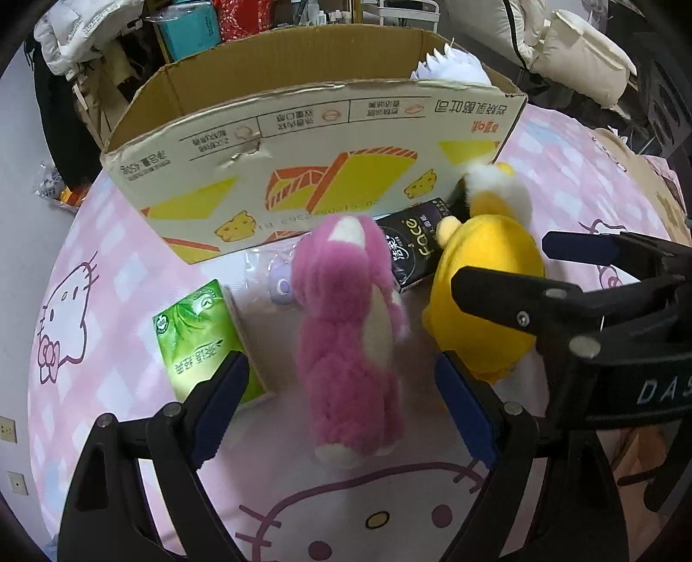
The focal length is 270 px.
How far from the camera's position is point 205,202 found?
129 millimetres

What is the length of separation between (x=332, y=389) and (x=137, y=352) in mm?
156

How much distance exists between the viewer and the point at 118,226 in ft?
0.661

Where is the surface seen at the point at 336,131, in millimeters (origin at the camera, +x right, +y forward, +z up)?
(-3, 114, 72)

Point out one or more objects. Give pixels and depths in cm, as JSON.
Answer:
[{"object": "black tissue pack", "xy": [411, 250], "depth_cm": 15.6}, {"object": "green tissue pack", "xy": [199, 337], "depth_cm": 12.8}, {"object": "pink plush bear", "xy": [346, 328], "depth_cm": 9.7}, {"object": "cardboard box", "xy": [302, 143], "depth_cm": 11.5}]

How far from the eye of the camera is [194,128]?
86mm

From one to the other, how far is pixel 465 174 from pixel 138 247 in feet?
0.895

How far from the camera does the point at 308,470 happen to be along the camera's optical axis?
118 mm

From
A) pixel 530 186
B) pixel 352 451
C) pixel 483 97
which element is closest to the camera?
pixel 352 451

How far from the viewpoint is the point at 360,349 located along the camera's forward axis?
0.095 meters

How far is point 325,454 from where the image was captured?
0.074 metres

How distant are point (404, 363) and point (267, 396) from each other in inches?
3.20

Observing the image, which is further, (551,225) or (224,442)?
(551,225)

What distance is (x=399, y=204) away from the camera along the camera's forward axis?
0.185 m

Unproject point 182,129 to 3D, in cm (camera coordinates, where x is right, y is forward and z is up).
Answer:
(-6.8, 8.4, 6.4)

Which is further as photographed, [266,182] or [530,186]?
[530,186]

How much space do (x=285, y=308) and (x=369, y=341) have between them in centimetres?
7.9

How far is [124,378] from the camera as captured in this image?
0.447ft
